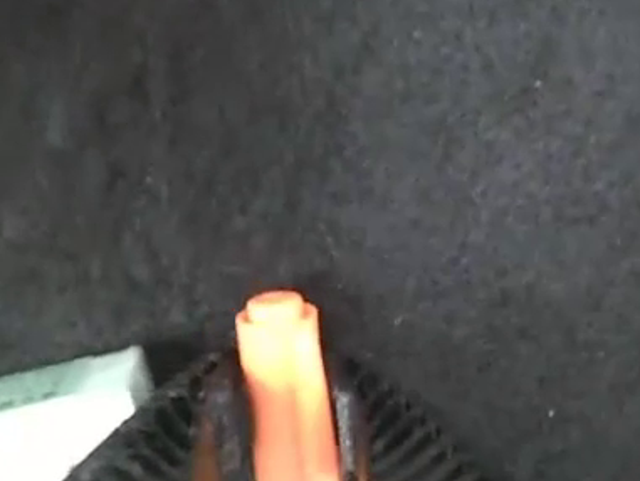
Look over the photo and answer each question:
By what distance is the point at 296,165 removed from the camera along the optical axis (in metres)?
0.131

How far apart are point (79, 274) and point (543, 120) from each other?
8.5 centimetres

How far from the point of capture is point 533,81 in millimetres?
128

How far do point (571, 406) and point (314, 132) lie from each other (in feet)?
0.231

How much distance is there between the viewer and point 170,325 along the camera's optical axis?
0.445 ft

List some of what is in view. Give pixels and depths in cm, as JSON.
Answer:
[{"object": "orange-capped black pen", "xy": [289, 419], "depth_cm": 12.5}]

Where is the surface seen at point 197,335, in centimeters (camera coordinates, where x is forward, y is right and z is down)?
(13.6, -2.2, 1.7)

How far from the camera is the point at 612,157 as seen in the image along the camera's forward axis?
0.131 metres

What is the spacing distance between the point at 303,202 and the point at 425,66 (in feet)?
0.101

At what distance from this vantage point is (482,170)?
13.1cm

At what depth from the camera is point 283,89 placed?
5.08 inches

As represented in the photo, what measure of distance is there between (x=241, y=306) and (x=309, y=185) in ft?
0.082

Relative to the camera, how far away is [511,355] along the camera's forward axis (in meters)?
0.138

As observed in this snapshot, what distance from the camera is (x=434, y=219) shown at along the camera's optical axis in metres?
0.132

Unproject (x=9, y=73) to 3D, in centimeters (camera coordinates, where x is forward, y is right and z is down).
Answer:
(12.8, -5.1, -2.7)
